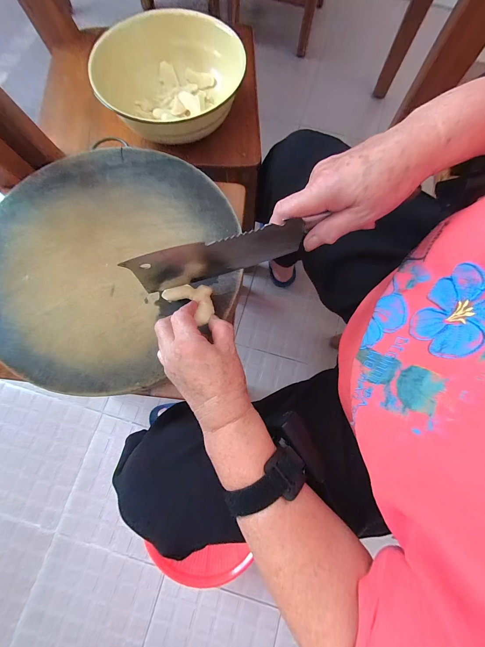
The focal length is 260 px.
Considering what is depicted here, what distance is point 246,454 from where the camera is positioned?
22.5 cm

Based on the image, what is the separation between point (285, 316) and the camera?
842mm

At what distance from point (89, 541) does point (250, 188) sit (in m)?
0.91

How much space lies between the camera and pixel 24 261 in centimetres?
34.8

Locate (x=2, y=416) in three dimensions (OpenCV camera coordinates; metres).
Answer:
(-0.667, 0.258, 0.718)

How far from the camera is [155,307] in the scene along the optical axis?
0.33m

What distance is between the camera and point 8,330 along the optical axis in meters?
0.33

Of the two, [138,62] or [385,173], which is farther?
[138,62]

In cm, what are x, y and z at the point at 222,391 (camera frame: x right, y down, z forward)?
(-1.9, 6.3, 23.9)

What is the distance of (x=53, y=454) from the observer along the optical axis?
706mm

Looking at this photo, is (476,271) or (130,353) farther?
(130,353)

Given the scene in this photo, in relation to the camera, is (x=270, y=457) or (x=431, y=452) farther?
(x=270, y=457)

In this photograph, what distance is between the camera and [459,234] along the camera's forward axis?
21.7 centimetres

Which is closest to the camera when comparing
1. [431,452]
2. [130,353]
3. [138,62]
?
[431,452]

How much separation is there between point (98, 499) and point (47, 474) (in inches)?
6.22

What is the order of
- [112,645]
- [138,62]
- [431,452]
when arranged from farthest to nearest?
1. [112,645]
2. [138,62]
3. [431,452]

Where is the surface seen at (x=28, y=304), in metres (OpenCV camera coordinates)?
(-0.278, -0.025, 0.335)

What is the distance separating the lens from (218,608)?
2.097 feet

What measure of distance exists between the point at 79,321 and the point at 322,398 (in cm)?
35.0

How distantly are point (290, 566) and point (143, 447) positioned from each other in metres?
0.20

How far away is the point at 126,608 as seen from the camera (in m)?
0.62

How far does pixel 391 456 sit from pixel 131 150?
0.50 m

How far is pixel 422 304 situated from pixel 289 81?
57.10 inches
